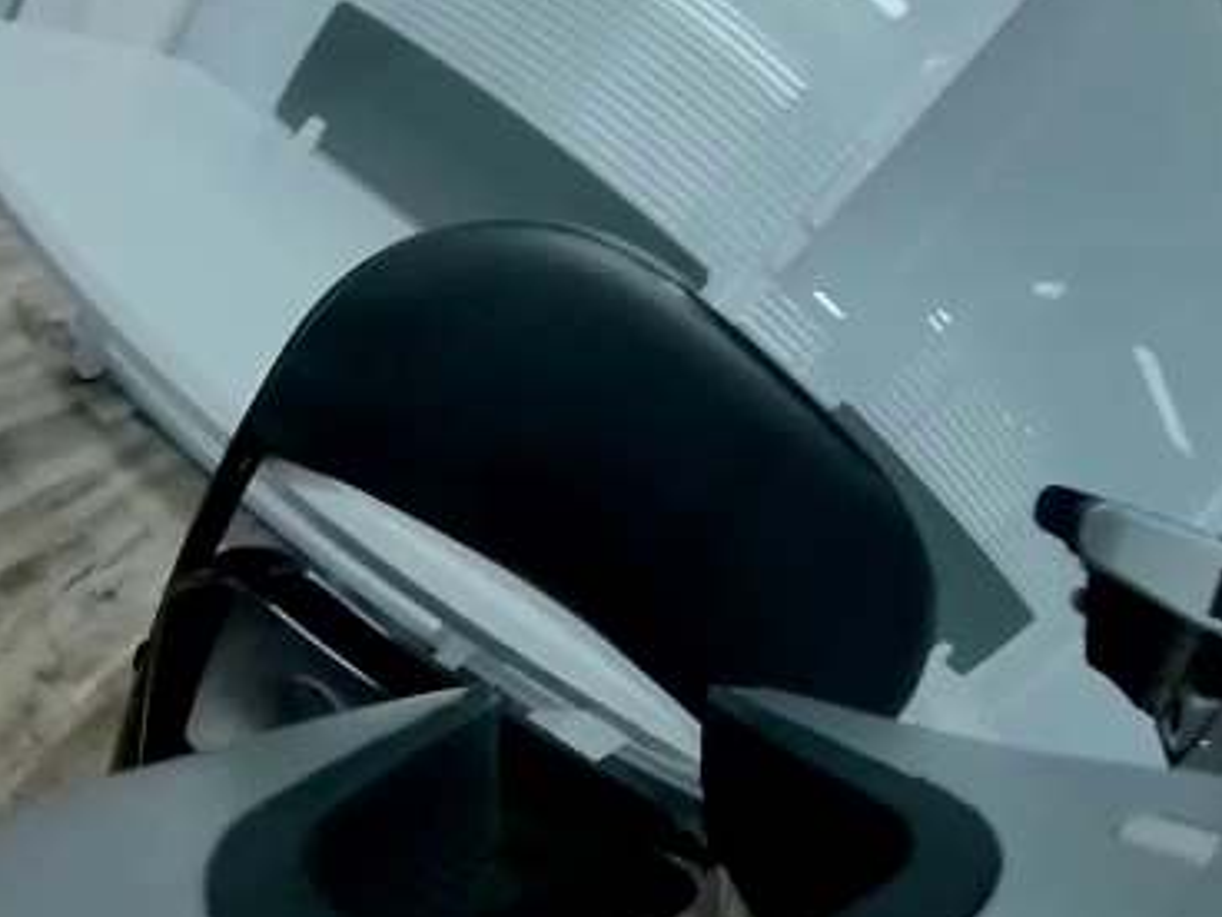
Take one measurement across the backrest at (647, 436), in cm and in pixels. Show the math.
Real span ~ 17.5 cm
Edge pixels: (553, 595), (720, 316)
Span in pixels = sqrt((720 - 553)**2 + (595 - 316)**2) = 325 px
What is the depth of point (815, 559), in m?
0.255
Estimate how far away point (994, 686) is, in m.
1.044
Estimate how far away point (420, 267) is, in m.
0.224
